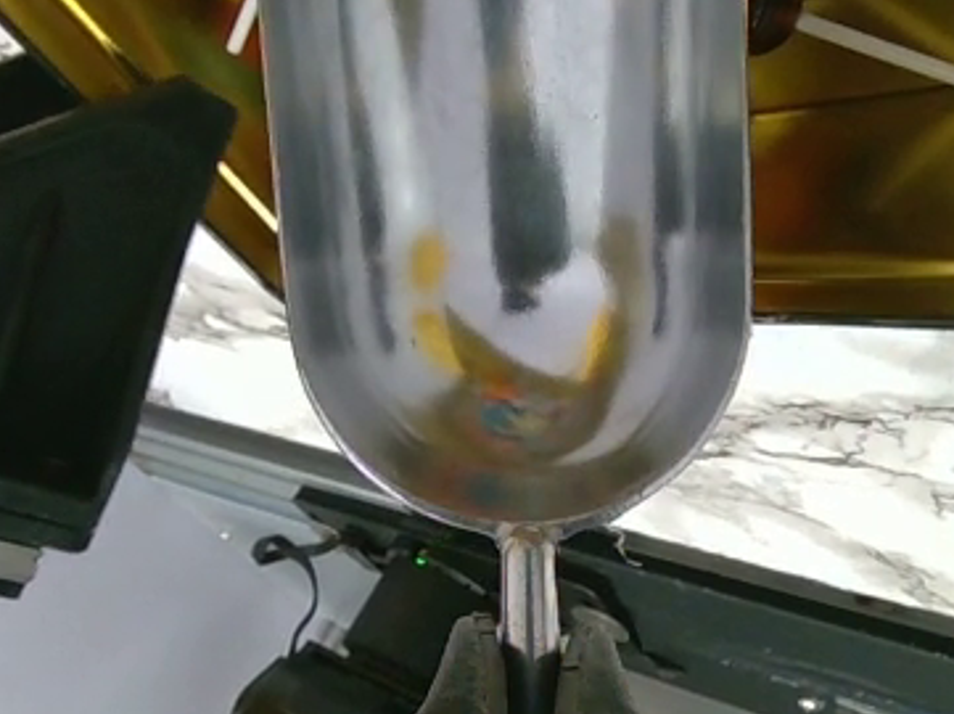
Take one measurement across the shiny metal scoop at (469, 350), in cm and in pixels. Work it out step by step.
Physical span ≈ 5.3 cm
Edge pixels: (297, 355), (744, 343)
Apparent span = sqrt((744 - 297)^2 + (355 - 343)^2) = 447 px
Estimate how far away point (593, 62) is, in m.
0.108
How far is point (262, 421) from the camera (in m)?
0.487
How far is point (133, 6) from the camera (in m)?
0.185
